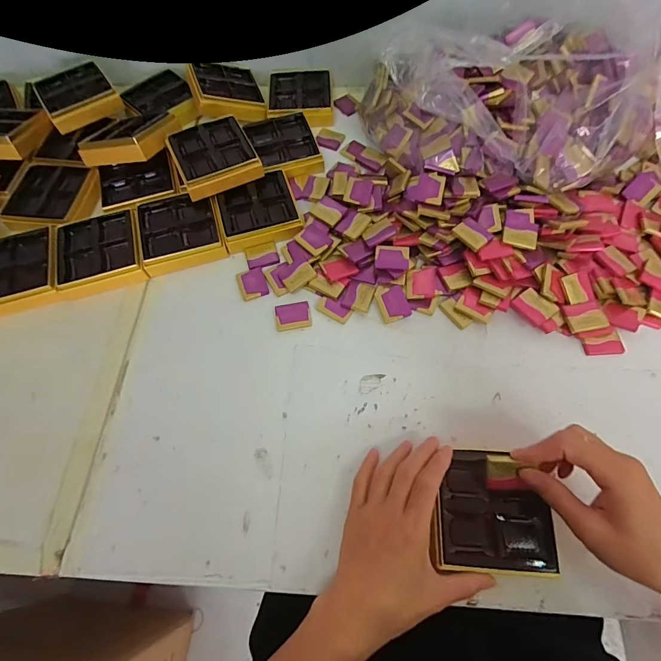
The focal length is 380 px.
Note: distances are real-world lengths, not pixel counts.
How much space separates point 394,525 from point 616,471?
164mm

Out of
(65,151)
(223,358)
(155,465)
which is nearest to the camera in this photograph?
(155,465)

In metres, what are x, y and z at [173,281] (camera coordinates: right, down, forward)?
(-0.193, -0.060, 0.470)

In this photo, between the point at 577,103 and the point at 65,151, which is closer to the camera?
the point at 577,103

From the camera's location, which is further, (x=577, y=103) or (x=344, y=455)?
(x=577, y=103)

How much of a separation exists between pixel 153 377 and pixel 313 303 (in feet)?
0.639

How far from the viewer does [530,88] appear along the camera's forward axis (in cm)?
51.2

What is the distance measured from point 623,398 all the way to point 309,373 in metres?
0.325

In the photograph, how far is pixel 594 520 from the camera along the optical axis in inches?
10.69

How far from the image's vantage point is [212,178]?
19.06 inches

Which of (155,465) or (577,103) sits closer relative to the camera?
(155,465)

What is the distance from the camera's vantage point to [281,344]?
43.0 cm

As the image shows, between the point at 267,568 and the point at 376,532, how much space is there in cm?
11.1

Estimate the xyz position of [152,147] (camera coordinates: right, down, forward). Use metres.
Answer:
(-0.234, -0.241, 0.505)

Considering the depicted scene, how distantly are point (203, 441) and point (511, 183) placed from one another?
0.471 m

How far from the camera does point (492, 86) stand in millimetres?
514

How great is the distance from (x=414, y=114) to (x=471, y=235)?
8.25 inches

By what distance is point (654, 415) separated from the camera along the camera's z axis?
0.388 m

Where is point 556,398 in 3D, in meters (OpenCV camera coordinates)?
(0.232, 0.070, 0.394)

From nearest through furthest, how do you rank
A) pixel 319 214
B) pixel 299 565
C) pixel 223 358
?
pixel 299 565, pixel 223 358, pixel 319 214

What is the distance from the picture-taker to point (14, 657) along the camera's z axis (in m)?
0.954

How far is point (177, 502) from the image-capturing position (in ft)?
1.201

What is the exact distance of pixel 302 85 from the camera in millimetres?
597
